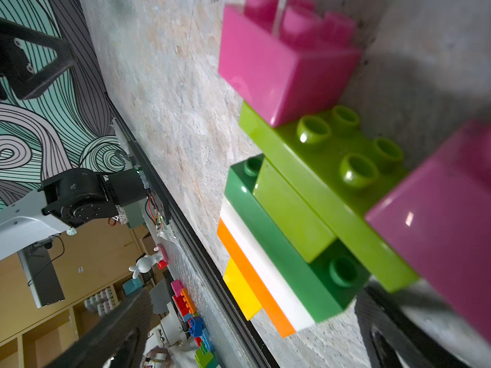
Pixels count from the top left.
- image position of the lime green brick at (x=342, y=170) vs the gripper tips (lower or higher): higher
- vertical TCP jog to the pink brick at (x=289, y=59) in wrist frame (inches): 3.5 up
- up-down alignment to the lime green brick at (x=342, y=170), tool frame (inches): 2.6 up
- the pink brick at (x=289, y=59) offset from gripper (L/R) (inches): 0.4 right
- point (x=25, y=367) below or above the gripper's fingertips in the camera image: below
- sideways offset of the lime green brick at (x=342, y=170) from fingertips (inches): 0.9 right
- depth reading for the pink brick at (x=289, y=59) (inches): 2.0
